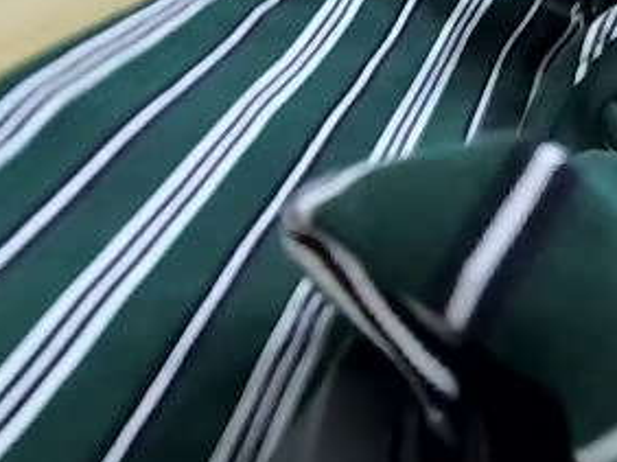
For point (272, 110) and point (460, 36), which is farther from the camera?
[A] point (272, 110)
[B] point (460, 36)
[B] point (460, 36)
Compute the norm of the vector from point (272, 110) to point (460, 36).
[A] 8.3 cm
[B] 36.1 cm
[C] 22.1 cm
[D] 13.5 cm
[A] 8.3 cm
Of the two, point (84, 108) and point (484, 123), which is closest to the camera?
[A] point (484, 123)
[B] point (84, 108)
[B] point (84, 108)
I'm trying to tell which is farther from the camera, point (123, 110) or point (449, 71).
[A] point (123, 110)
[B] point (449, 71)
[B] point (449, 71)
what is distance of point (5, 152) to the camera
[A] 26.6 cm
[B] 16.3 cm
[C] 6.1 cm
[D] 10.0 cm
[B] 16.3 cm
